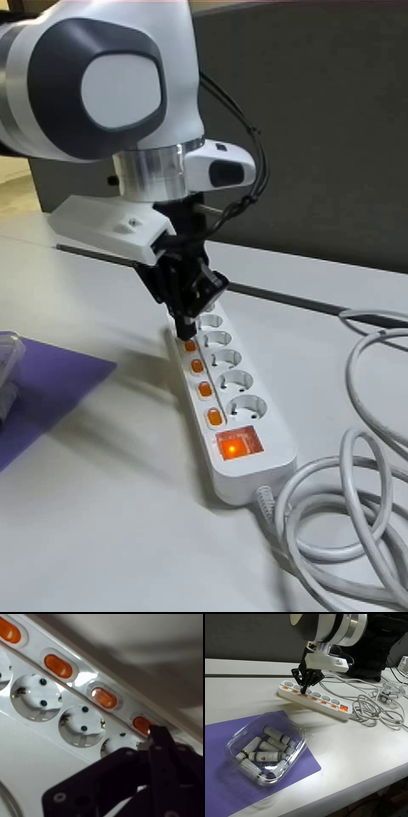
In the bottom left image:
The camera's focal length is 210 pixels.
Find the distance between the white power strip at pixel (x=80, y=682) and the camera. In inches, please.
In camera coordinates, the white power strip at pixel (x=80, y=682) has a depth of 6.4 inches.
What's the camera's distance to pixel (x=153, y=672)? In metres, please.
Along the camera's viewing axis, pixel (x=153, y=672) is 0.192 metres out.
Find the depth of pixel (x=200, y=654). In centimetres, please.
The distance between the lens and pixel (x=200, y=654) is 18.3 centimetres.
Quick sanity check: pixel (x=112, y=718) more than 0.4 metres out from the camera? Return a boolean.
false
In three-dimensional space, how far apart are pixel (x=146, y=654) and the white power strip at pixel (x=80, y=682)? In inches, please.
The 3D distance between pixel (x=146, y=654) and the white power strip at pixel (x=80, y=682) comes to 2.7 inches.
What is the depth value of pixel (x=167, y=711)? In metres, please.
Looking through the camera, pixel (x=167, y=711) is about 0.206 metres away.
